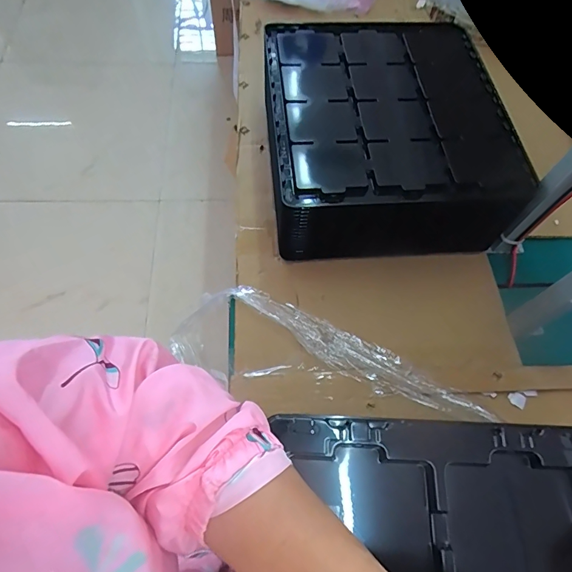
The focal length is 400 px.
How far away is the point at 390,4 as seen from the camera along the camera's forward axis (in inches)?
38.07

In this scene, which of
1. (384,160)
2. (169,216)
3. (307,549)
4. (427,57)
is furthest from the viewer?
(169,216)

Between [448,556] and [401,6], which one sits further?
[401,6]

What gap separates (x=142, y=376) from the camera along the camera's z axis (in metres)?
0.24

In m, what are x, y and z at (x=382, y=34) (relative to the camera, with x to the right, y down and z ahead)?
(0.164, -0.426, 0.677)

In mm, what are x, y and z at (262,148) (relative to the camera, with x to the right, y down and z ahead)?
(-43, -254, 740)

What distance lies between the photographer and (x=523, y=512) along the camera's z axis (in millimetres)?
312

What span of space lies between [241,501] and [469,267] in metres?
0.55

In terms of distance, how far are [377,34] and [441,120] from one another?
220 millimetres

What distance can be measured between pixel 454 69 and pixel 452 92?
0.06 m

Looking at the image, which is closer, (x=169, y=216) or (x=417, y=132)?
(x=417, y=132)

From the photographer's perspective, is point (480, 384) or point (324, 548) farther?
point (480, 384)

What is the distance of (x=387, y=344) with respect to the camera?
590 mm

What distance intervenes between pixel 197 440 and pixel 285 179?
383 mm

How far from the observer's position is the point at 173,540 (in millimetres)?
229

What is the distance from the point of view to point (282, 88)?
60.3cm

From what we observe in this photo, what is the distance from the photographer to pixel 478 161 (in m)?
0.55

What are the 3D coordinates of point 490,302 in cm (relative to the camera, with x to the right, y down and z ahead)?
(31.7, 2.5, 61.9)

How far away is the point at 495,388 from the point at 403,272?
0.21 meters

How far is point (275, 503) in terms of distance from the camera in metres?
0.21

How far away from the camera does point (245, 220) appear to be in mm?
669

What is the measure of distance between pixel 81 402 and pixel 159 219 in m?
1.51

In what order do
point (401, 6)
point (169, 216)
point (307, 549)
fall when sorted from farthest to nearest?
point (169, 216) → point (401, 6) → point (307, 549)
